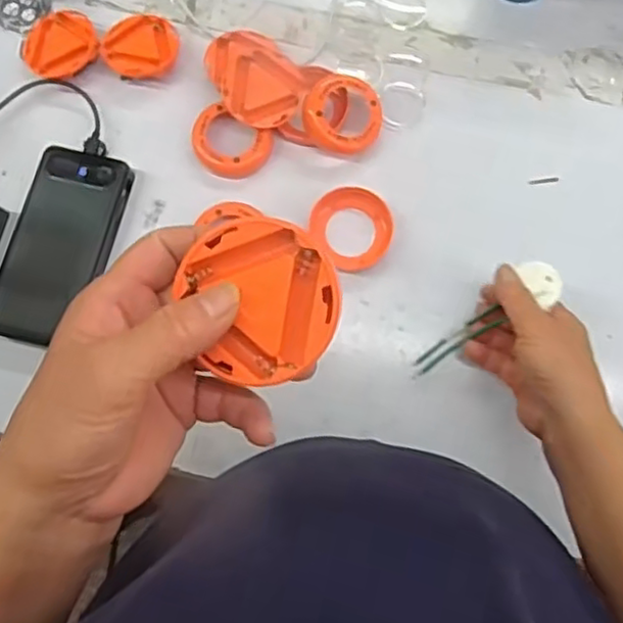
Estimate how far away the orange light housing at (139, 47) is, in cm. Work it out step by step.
Opposite edges: (98, 47), (179, 47)
Actual size ≈ 7.1 cm
Size in pixels = 179 - 98 = 81 px
Focal length ≈ 660 px
Depth = focal length * actual size / size in pixels = 660 * 7.1 / 81 = 57.9 cm
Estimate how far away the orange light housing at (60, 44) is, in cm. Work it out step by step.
Opposite edges: (21, 44), (99, 44)
Actual size ≈ 6.8 cm
Size in pixels = 99 - 21 = 78 px
Depth = focal length * actual size / size in pixels = 660 * 6.8 / 78 = 57.5 cm
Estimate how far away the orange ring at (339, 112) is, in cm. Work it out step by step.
Opposite edges: (342, 74), (342, 156)
Actual size ≈ 6.8 cm
Size in pixels = 156 - 74 = 82 px
Depth = focal length * actual size / size in pixels = 660 * 6.8 / 82 = 54.7 cm
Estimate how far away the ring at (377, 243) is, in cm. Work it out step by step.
Opposite edges: (350, 186), (350, 273)
Actual size ≈ 7.1 cm
Size in pixels = 273 - 186 = 87 px
Depth = focal length * actual size / size in pixels = 660 * 7.1 / 87 = 53.9 cm
